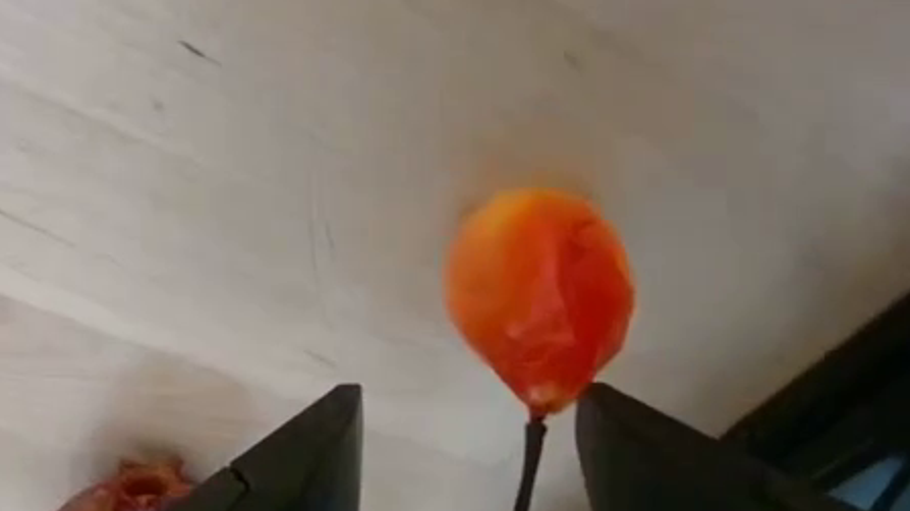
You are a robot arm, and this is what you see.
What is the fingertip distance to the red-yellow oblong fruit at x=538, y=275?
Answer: 28 mm.
